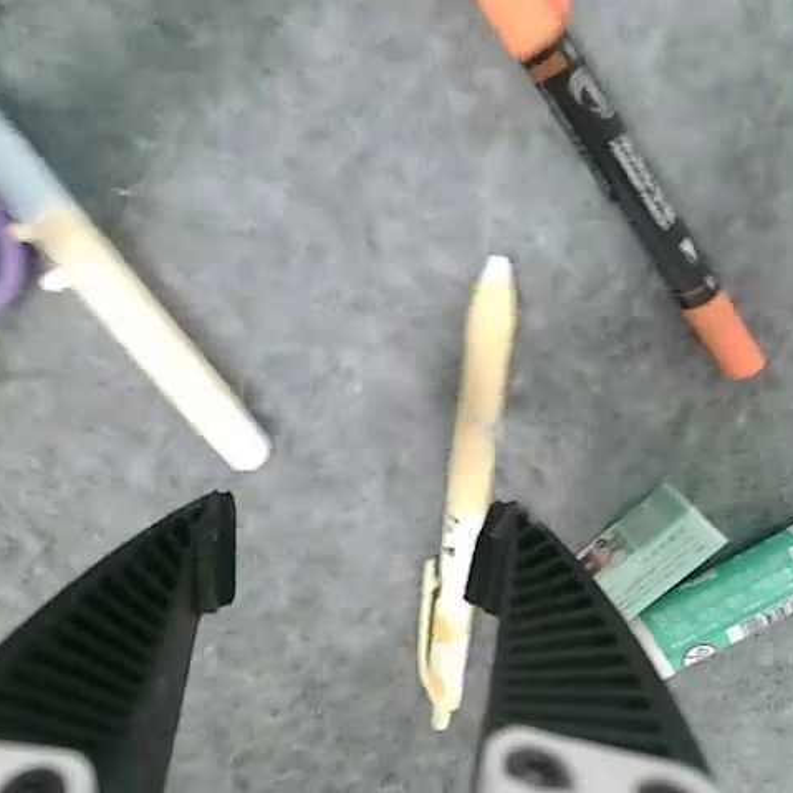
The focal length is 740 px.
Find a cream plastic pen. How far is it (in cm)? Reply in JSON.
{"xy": [469, 480], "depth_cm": 20.4}
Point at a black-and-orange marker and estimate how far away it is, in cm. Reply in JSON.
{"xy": [631, 166], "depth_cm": 18.0}
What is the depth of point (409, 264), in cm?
19.1
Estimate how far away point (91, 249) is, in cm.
17.6
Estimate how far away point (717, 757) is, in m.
0.25
